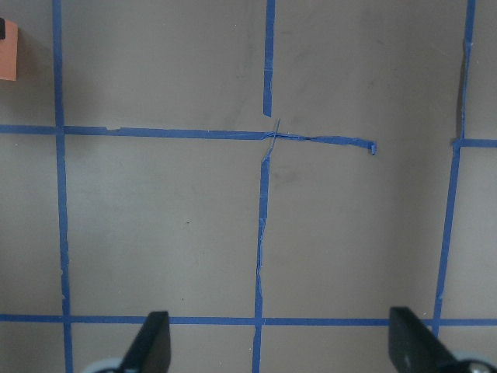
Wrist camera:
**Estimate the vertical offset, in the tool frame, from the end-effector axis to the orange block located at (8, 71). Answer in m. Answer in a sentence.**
The up/down offset of the orange block located at (8, 71) from the tool axis, in the end effector's frame, is 0.158 m up.

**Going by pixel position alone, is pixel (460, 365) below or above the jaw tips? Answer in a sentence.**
In the image, pixel (460, 365) is below the jaw tips.

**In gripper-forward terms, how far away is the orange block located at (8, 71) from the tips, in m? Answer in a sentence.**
Along the tool axis, the orange block located at (8, 71) sits beyond the tool tip by 0.237 m.

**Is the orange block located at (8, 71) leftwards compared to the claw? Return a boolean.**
True

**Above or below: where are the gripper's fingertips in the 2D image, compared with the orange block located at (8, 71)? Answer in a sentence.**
In the 2D image, the gripper's fingertips are below the orange block located at (8, 71).

